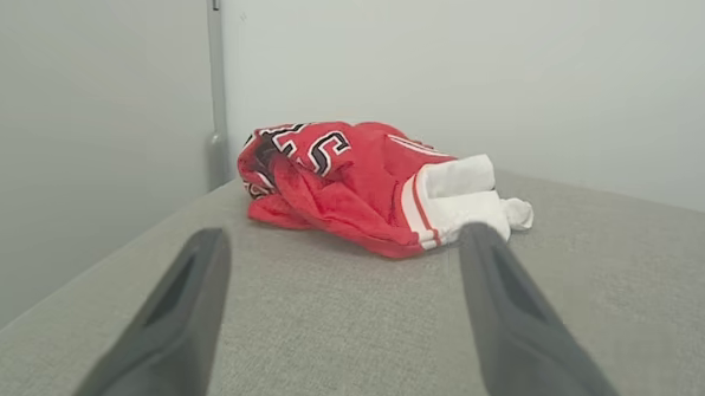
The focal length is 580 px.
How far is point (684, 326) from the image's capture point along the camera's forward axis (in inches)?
13.05

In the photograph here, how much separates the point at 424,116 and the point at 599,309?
48.3 centimetres

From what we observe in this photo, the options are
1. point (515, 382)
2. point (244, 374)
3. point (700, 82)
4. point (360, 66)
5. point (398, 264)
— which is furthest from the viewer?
point (360, 66)

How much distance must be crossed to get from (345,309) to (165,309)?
266 mm

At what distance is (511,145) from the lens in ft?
2.47

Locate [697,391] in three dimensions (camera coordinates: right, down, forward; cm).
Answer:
(17.7, 10.0, 28.6)

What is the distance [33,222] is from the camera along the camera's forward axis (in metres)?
0.66

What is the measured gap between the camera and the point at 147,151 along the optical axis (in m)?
0.80

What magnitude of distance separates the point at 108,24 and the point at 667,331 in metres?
0.66

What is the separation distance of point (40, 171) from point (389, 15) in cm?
46.2

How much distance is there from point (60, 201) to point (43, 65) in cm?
15.9

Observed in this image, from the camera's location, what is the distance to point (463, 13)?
2.358ft

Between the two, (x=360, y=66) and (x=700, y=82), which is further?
(x=360, y=66)

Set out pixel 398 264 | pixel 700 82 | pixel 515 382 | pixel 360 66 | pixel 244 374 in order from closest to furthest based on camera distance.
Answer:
1. pixel 515 382
2. pixel 244 374
3. pixel 398 264
4. pixel 700 82
5. pixel 360 66

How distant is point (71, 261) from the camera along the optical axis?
2.354ft

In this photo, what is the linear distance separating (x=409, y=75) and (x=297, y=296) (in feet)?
1.61

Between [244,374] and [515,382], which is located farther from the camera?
[244,374]

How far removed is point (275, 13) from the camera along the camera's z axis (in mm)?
834

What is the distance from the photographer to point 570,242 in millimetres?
420

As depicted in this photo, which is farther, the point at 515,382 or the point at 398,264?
the point at 398,264

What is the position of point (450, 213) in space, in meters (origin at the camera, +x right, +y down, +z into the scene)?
(0.073, 0.012, 0.434)

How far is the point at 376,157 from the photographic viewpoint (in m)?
0.44

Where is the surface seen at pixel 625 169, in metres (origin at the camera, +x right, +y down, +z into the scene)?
(0.335, -0.035, 0.699)
